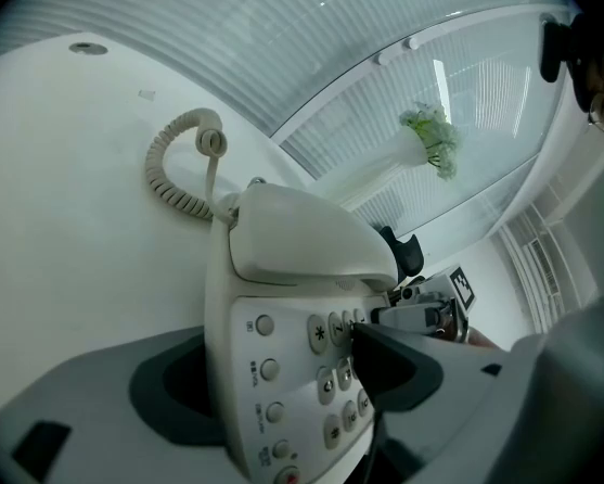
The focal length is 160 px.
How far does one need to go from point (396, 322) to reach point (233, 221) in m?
0.161

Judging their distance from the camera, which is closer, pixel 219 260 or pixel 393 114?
pixel 219 260

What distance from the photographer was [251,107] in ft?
1.052

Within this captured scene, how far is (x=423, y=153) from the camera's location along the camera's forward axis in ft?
0.721

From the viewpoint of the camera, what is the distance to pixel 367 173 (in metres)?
0.256

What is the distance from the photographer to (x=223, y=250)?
7.7cm

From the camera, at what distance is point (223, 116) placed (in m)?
0.230

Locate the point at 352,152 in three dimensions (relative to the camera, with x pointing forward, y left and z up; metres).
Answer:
(0.491, -0.167, 0.293)

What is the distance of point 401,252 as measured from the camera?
91.5cm

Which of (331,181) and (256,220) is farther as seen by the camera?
(331,181)

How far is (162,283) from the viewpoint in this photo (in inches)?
3.18

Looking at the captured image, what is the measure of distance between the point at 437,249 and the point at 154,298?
2.248m

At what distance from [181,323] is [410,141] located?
0.362 m

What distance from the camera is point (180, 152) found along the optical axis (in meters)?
0.132

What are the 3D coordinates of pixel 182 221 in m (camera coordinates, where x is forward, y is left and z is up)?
(0.110, 0.093, 0.017)

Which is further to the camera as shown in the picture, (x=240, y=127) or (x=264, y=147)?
(x=264, y=147)

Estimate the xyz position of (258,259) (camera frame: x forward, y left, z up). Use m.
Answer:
(0.073, 0.020, -0.008)

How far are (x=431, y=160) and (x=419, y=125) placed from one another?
6.1 centimetres

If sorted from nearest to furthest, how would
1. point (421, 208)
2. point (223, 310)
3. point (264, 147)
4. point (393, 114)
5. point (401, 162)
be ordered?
point (223, 310), point (401, 162), point (264, 147), point (393, 114), point (421, 208)

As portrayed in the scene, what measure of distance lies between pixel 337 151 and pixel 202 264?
517mm

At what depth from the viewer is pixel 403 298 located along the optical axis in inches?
8.84

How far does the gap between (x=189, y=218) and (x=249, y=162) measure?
0.152m

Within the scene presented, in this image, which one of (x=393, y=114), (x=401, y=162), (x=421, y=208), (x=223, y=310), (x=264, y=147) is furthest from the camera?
(x=421, y=208)
